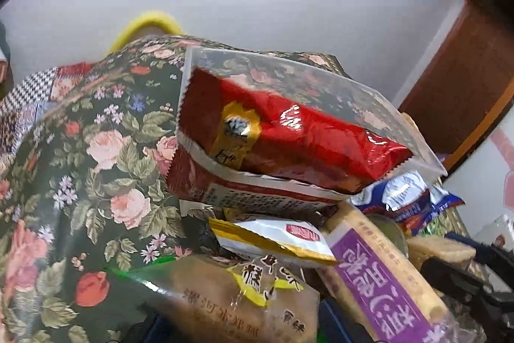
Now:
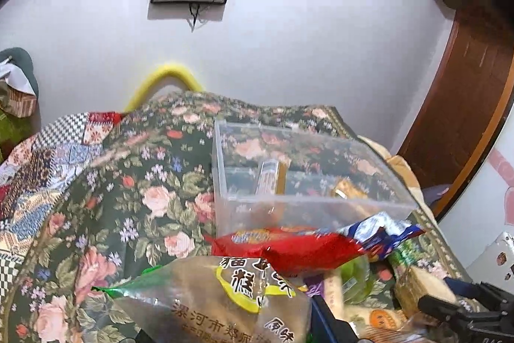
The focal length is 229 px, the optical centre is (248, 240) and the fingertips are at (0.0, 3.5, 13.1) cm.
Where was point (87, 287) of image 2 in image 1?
[15, 276]
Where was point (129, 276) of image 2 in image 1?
[64, 257]
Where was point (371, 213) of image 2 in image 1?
[398, 171]
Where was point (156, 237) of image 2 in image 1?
[101, 198]
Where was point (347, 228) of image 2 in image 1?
[370, 189]
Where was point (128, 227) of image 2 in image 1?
[65, 188]
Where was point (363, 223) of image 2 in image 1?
[392, 182]
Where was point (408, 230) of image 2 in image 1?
[445, 198]
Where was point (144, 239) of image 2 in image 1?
[85, 202]
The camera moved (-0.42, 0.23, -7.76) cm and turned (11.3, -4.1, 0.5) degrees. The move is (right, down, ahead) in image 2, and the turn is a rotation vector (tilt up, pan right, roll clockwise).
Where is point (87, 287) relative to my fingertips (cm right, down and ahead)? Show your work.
Match in image 1: (15, 276)
Lens distortion: too large to triangulate
Depth by eye ≈ 17.8 cm
Right of the camera ≈ -15.5 cm
Down from the camera ≈ 4.5 cm
From the fingertips = (right, down, depth) − fingertips = (-15.5, 4.5, 17.8) − (0.0, 3.5, 13.1) = (-15.5, 1.0, 4.7) cm
Between the fingers? no
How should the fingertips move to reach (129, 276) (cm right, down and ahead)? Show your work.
Match in image 1: (64, 257)
Lens distortion: too large to triangulate
Depth by eye ≈ 20.7 cm
Right of the camera ≈ -12.0 cm
Down from the camera ≈ 3.6 cm
From the fingertips = (right, down, depth) − fingertips = (-12.0, 3.6, 20.7) − (0.0, 3.5, 13.1) = (-12.0, 0.1, 7.6) cm
Between the fingers? no
